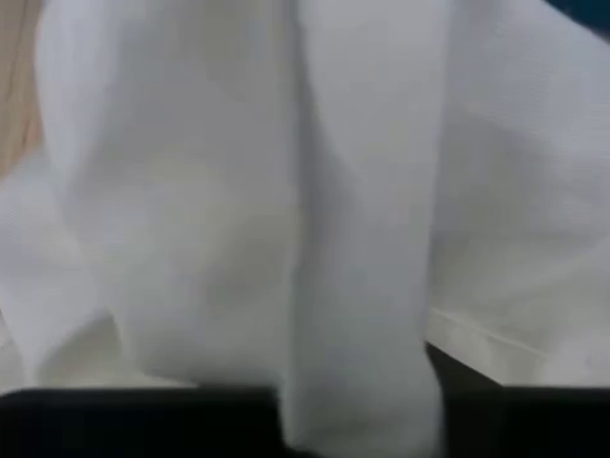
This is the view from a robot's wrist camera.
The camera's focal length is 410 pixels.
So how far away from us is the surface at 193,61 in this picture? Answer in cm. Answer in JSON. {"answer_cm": 10.8}
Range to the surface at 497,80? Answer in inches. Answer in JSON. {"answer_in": 4.5}
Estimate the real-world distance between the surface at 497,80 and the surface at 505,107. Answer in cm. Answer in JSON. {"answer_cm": 0.8}
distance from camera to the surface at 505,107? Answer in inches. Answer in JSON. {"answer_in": 4.5}
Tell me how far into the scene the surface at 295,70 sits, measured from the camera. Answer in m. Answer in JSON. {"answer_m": 0.109}
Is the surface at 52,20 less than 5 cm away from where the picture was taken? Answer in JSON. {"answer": false}
